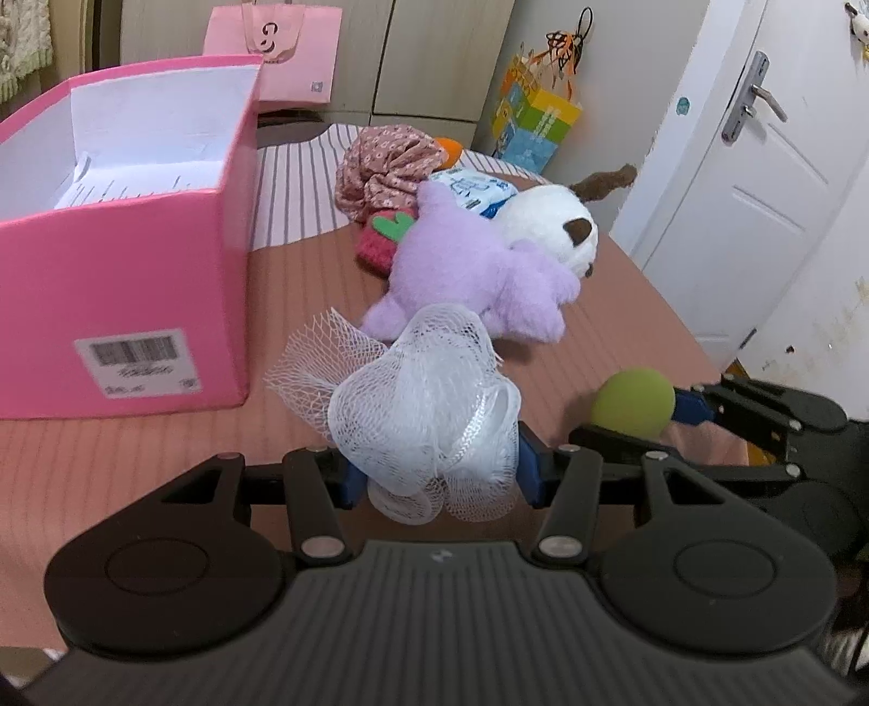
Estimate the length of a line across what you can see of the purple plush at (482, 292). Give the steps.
Physical span ≈ 9.7 cm
Endpoints: (395, 255), (564, 328)
Span in pixels = sqrt((564 - 395)^2 + (328 - 255)^2) = 184 px
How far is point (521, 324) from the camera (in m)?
0.198
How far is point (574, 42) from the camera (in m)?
0.681
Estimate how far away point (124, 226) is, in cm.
8.8
